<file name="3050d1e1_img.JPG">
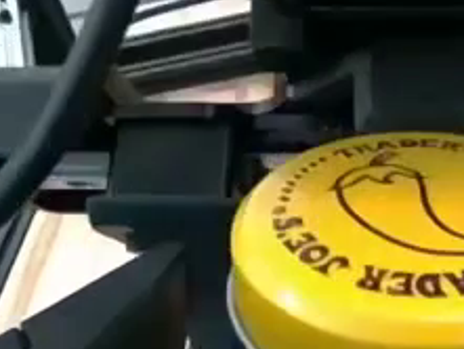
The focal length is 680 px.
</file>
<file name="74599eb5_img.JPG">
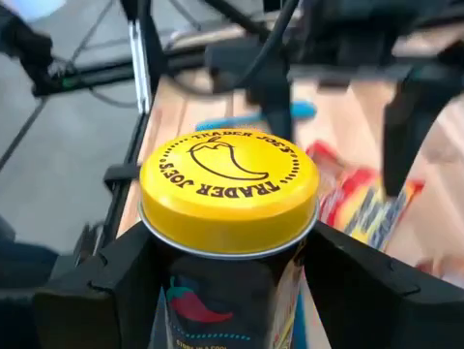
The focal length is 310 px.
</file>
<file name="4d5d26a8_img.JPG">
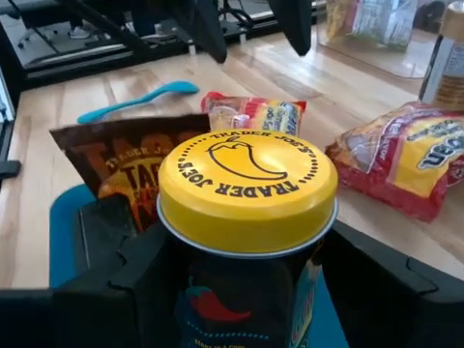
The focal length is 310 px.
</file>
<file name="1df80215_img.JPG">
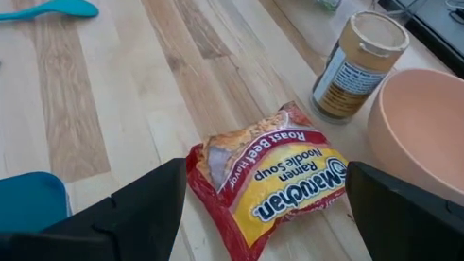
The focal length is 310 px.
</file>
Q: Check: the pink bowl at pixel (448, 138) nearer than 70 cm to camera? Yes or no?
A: yes
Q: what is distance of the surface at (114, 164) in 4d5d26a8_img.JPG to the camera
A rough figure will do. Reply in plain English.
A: The depth of the surface at (114, 164) in 4d5d26a8_img.JPG is 16 cm.
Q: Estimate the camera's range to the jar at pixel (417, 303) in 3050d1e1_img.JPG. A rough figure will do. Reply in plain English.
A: The jar at pixel (417, 303) in 3050d1e1_img.JPG lies at roughly 7 cm from the camera.
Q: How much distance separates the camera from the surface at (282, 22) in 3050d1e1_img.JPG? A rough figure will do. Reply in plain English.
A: The depth at the surface at (282, 22) in 3050d1e1_img.JPG is 12 cm.
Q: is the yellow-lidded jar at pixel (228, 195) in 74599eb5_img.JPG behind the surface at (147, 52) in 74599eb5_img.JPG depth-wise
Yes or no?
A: no
